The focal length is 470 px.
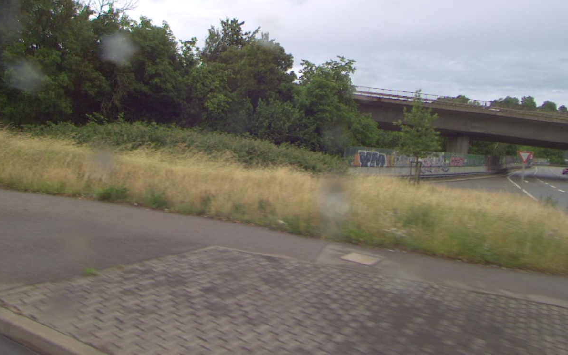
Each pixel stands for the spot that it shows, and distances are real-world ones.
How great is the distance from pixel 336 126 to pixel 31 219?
98.5 feet

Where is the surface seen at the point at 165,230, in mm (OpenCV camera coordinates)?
(-1882, 810, 7358)

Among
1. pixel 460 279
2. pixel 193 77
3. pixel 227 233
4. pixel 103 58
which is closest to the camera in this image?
pixel 460 279

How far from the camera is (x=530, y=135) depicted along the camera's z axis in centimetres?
7367

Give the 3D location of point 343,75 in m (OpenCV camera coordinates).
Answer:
(5.72, -9.57, 45.85)

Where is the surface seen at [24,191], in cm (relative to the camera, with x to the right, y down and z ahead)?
(-539, 29, 940)

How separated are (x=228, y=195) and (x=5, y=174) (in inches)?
195

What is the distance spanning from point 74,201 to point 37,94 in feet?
58.1

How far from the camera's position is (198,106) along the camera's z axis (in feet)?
97.4

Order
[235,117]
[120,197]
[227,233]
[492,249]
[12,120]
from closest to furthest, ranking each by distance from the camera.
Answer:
[227,233] < [492,249] < [120,197] < [12,120] < [235,117]

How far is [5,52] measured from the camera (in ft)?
71.4

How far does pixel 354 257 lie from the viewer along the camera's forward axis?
7.82 m

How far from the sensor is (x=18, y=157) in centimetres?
1061

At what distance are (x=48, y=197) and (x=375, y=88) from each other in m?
61.2

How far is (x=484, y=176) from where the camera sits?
62.6 metres

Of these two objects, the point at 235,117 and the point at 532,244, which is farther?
the point at 235,117

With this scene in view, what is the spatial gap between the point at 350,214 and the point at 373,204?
0.85 meters

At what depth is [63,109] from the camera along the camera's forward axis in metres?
23.6

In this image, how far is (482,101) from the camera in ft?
223

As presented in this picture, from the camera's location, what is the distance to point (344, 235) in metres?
9.36

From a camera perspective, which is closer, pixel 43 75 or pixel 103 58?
pixel 43 75

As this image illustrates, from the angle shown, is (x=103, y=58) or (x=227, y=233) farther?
(x=103, y=58)

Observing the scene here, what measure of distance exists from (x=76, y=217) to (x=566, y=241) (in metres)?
8.94
